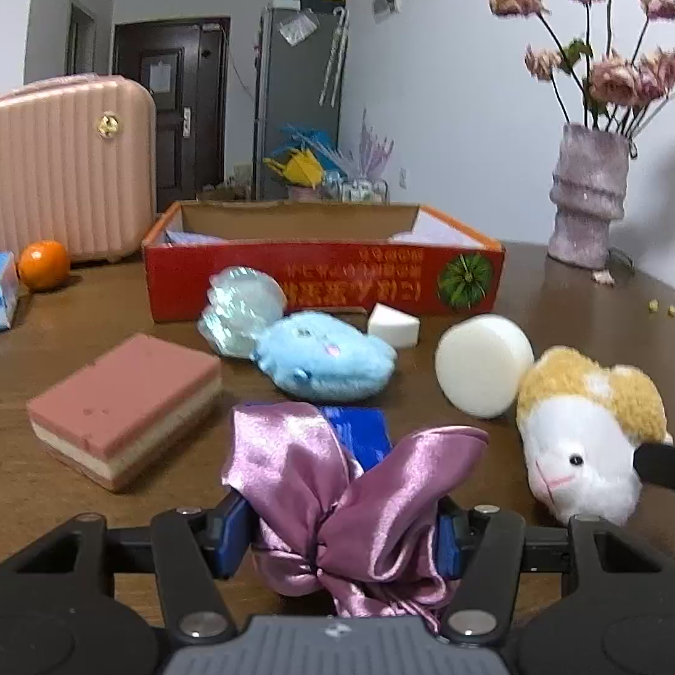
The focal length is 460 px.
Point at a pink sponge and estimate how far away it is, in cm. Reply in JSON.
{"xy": [118, 413], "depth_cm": 21.5}
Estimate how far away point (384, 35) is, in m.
1.895
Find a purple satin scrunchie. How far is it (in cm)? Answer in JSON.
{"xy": [343, 530], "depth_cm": 11.7}
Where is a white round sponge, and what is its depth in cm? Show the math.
Pixel: (484, 355)
Edges: (458, 407), (504, 317)
Span in the image = √((504 − 458)² + (407 − 317)²) = 101 px
True span ≈ 6.5 cm
Depth = focal length × true span / span in the image = 460 × 6.5 / 101 = 29.6 cm
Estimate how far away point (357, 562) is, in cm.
11.2
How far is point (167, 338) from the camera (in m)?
0.359
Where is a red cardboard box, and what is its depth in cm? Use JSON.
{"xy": [330, 254], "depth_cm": 37.9}
